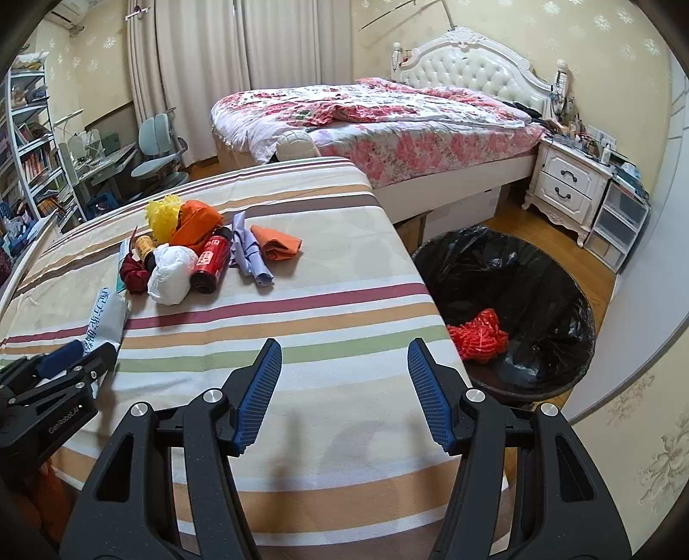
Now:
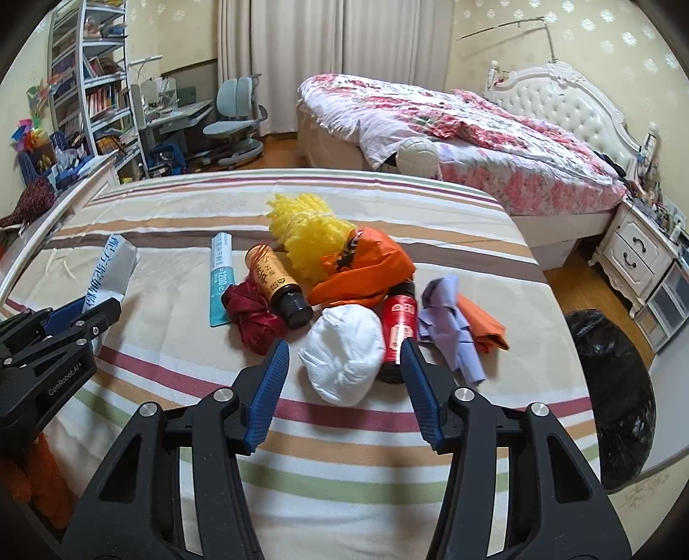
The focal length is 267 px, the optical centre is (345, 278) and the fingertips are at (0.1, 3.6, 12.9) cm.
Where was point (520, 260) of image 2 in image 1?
[348, 195]
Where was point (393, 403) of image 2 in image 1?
[207, 305]
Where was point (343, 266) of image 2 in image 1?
[177, 229]
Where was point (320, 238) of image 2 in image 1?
[169, 218]
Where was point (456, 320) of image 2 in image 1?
[246, 240]
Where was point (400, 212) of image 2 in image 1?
[250, 191]
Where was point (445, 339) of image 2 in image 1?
[237, 254]
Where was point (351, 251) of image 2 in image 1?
[179, 218]
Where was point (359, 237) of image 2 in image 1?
[183, 207]
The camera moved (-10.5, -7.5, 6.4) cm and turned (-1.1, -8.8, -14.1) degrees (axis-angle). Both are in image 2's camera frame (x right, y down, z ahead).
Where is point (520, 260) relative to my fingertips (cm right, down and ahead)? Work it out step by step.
Same point in image 1: (348, 195)
Lens distortion: too large to triangulate
Estimated depth ≈ 23.1 cm
Right of the camera ≈ 18.1 cm
Down from the camera ≈ -1.8 cm
Offset = (right, down, depth) − fingertips = (18.1, -1.8, 23.1) − (0.1, 3.6, 12.9) = (18.0, -5.4, 10.2) cm
Between the fingers? no
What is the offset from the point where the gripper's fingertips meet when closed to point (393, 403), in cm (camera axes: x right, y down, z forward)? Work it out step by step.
Same point in image 1: (207, 305)
Lens distortion: too large to triangulate
Estimated depth ≈ 13.4 cm
Right of the camera ≈ 2.6 cm
Down from the camera ≈ 6.9 cm
Offset = (right, down, depth) − fingertips = (2.6, 6.9, 13.4) − (0.1, 3.6, 12.9) = (2.5, 3.3, 0.5) cm
Between the fingers? no
